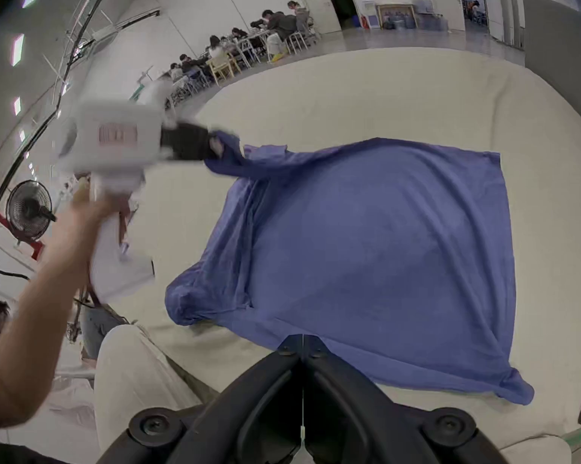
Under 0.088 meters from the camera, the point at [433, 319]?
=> no
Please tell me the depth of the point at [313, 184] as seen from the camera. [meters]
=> About 0.385 meters from the camera.
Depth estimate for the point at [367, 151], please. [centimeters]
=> 38.2 centimeters or so.
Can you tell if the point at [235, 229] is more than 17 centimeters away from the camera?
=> yes
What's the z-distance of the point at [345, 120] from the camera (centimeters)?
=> The camera is 46.9 centimeters from the point at [345, 120].
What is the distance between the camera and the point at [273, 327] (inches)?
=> It's roughly 10.5 inches from the lens.
